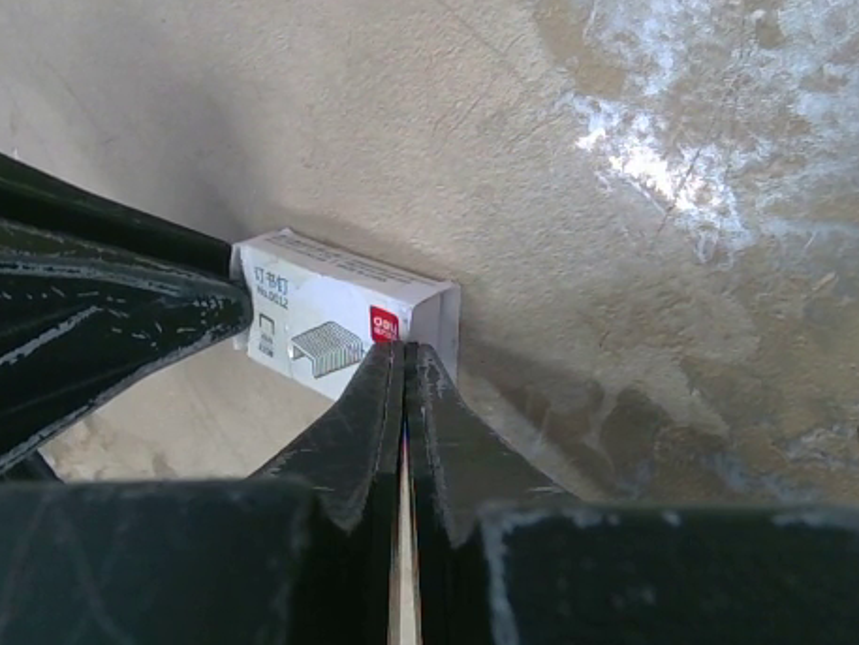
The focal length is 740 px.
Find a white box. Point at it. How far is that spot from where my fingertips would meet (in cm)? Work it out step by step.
Where the fingertips would meet: at (406, 360), depth ≈ 14.9 cm
White box: at (326, 301), depth ≈ 15.9 cm
Ahead = object depth - fingertip depth = 15.9 - 14.9 = 1.0 cm
Right of the fingertips ≈ -1.7 cm
Down from the fingertips ≈ -1.1 cm
Straight-line distance = sqrt(ahead^2 + right^2 + down^2) = sqrt(1.0^2 + (-1.7)^2 + (-1.1)^2) = 2.3 cm
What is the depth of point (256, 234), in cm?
19.6
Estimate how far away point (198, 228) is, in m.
0.213
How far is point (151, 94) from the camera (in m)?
0.213
